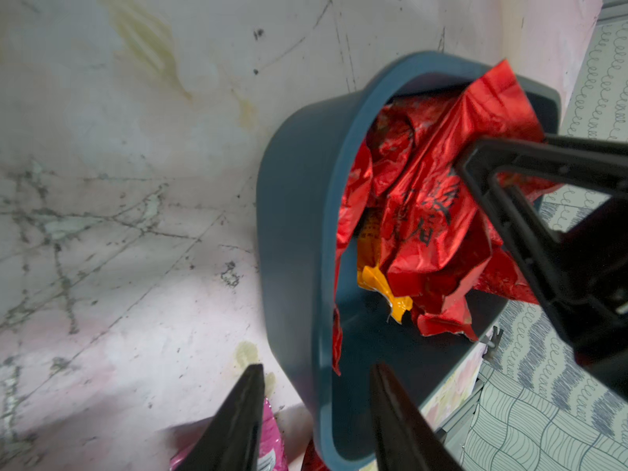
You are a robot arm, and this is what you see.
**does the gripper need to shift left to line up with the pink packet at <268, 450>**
Yes.

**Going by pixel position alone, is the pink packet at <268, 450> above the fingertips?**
No.

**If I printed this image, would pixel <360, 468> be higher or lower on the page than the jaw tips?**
Lower.

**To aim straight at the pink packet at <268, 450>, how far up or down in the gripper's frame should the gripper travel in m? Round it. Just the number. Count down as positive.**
0.08

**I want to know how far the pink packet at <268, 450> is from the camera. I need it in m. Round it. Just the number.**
0.14

